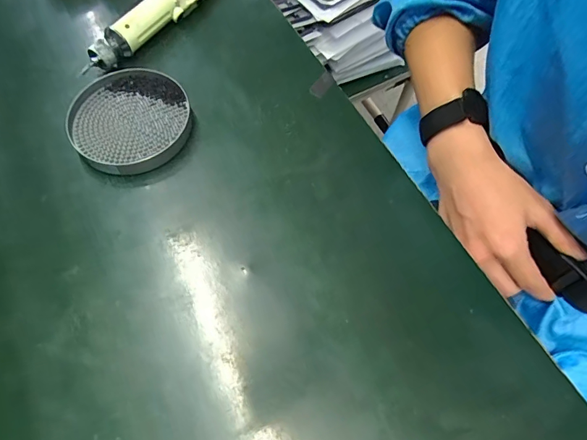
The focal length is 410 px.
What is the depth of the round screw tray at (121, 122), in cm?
39.9
